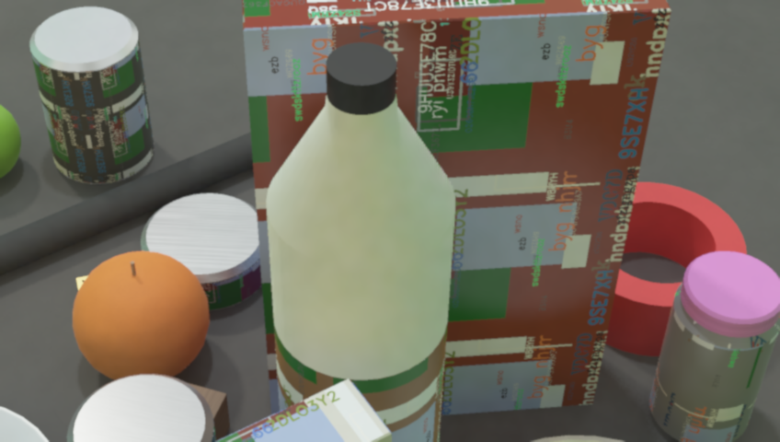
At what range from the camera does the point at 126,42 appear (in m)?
0.90

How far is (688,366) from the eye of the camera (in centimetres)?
74.9

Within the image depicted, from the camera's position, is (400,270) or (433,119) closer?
(400,270)

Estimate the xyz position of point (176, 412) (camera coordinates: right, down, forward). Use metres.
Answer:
(-0.109, 0.098, 0.669)

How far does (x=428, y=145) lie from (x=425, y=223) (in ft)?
0.27

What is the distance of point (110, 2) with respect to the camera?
1.12 m

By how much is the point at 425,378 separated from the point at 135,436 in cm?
14.9

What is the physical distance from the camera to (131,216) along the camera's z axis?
917 millimetres

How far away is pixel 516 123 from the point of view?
2.134 ft

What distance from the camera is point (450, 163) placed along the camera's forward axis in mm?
664

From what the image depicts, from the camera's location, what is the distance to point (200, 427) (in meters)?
0.66

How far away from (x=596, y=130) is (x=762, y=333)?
0.540ft

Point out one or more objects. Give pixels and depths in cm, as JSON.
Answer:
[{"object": "bottle", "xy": [362, 252], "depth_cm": 57.4}, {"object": "jar", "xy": [716, 347], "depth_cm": 72.7}]

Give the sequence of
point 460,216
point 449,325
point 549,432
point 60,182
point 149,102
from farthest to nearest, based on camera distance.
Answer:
point 149,102
point 60,182
point 549,432
point 449,325
point 460,216

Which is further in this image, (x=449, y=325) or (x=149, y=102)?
(x=149, y=102)

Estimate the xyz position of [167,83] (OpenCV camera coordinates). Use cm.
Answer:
(-17.7, -11.0, 104.3)

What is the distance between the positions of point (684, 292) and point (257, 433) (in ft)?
0.93

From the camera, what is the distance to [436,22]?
23.74 inches
